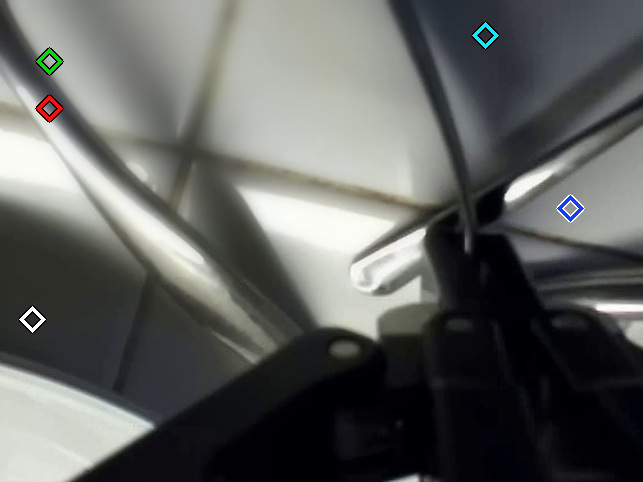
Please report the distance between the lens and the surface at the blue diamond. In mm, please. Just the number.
170
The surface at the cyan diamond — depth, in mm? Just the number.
141
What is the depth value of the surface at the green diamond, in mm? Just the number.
143
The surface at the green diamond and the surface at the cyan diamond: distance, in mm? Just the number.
76
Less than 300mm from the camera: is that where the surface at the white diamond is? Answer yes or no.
yes
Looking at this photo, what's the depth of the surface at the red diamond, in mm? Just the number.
137
